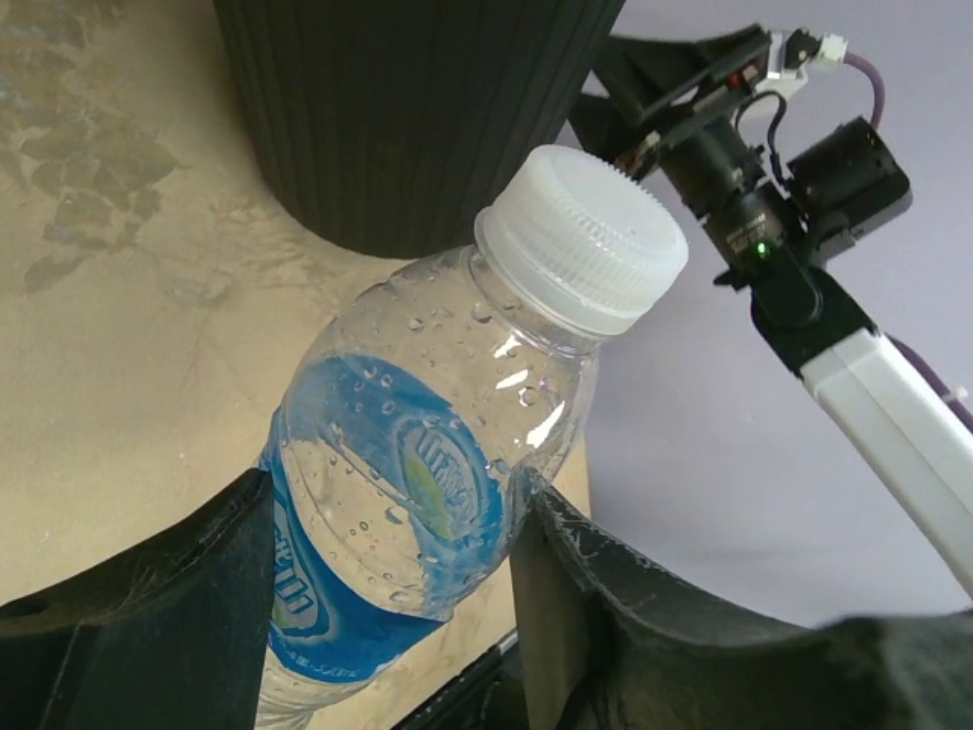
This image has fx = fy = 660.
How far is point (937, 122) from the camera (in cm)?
56.9
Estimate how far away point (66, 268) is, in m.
0.340
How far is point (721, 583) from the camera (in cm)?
75.8
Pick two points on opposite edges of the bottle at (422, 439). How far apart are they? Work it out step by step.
Physical span: about 4.9 cm
Edge pixels: (301, 365), (526, 503)
Span in pixels = sqrt((526 - 301)^2 + (503 - 365)^2) = 264 px
